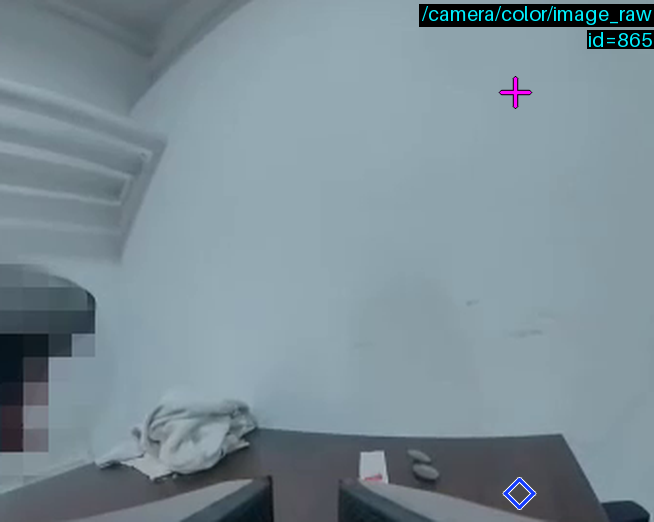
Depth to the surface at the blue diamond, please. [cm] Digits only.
35.5
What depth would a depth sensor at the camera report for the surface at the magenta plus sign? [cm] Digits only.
72.0
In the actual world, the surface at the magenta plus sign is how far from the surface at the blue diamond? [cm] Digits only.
93.9
